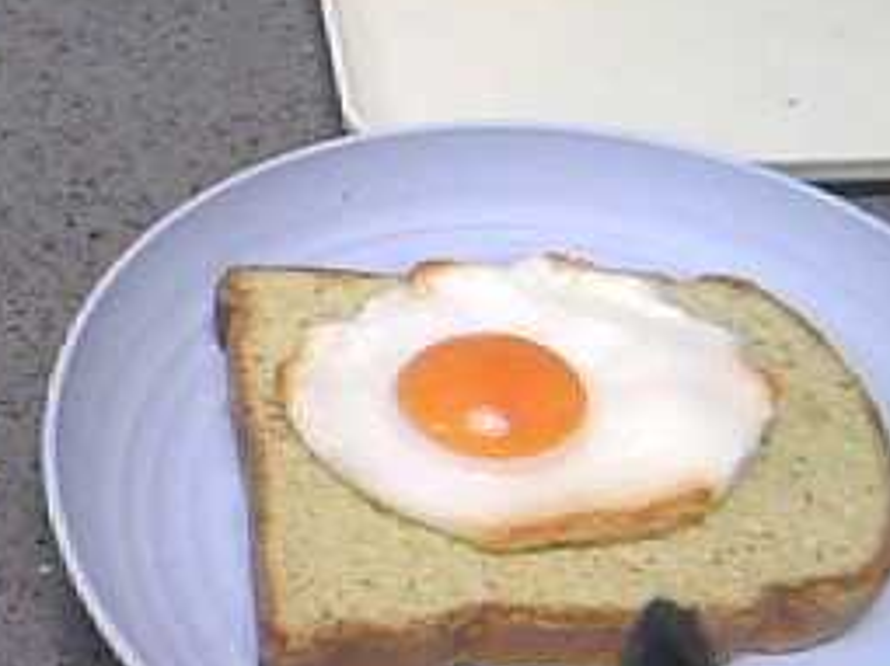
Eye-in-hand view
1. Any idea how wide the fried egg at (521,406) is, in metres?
roughly 0.105 m
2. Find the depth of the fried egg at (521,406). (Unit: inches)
I'd say 14.2 in.
